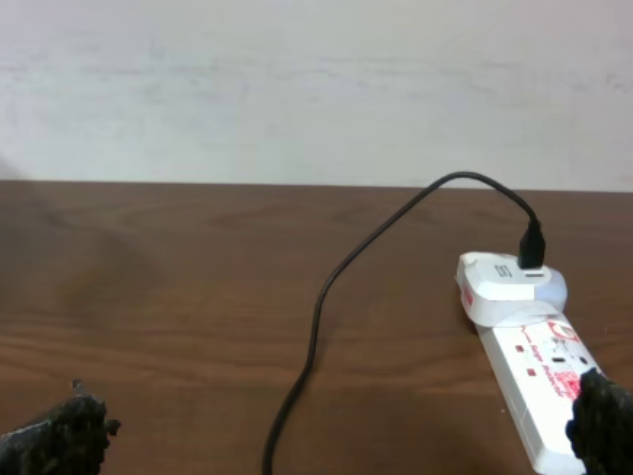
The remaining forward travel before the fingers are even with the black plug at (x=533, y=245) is 236 millimeters.
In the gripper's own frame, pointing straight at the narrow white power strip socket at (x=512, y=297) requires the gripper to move down.
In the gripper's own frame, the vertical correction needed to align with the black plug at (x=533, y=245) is 57 millimeters down.
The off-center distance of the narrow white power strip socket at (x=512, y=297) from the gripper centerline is 130 millimeters to the right.
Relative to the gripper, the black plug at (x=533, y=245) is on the right.
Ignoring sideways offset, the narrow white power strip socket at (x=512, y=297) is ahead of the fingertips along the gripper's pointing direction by 216 millimeters.
